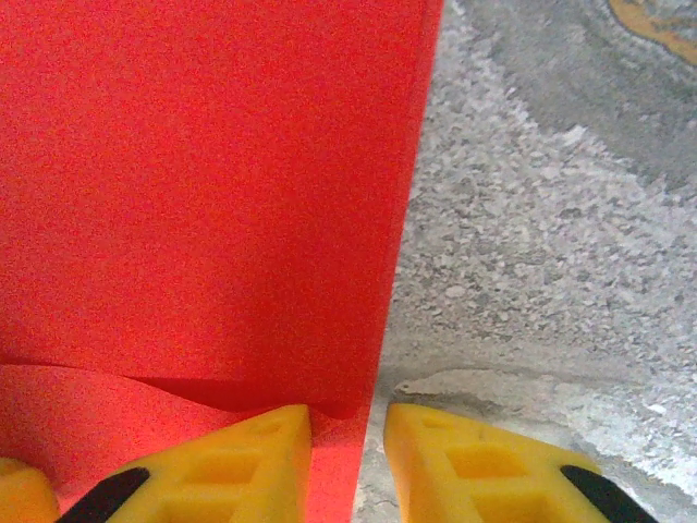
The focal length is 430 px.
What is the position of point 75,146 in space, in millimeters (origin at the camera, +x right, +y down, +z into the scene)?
(-51, -21, 78)

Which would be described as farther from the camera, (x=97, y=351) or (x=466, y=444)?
(x=97, y=351)

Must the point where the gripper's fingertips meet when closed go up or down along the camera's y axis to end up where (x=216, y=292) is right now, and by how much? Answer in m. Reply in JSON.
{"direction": "up", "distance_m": 0.029}

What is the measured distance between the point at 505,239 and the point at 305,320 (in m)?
0.041

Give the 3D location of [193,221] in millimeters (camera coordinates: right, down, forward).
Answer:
(-30, -8, 81)

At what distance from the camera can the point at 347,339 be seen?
8.6cm

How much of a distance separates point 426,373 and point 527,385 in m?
0.021

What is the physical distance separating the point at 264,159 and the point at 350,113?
1.7 cm

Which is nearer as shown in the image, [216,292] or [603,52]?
[603,52]

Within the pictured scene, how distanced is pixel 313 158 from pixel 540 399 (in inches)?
2.59

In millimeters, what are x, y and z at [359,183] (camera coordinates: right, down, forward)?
(2, -14, 75)

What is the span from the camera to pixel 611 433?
88 millimetres

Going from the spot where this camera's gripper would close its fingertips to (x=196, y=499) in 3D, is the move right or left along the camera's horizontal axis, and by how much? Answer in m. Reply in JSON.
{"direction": "left", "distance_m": 0.022}

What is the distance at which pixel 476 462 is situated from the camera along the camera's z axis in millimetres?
71

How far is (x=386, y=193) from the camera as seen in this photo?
7.5 centimetres

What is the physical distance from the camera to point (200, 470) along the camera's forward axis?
69 mm

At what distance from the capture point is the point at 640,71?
0.214ft

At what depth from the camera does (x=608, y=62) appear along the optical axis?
65 millimetres

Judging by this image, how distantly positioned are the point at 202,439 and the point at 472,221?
0.199 feet

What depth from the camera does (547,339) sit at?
8.2 cm

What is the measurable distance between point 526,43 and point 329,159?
0.036 metres

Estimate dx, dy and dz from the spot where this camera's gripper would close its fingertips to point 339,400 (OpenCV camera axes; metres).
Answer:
(-0.003, -0.006, -0.003)

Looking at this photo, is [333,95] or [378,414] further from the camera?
[378,414]

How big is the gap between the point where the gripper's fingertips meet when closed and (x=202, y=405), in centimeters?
3.4

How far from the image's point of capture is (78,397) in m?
0.097
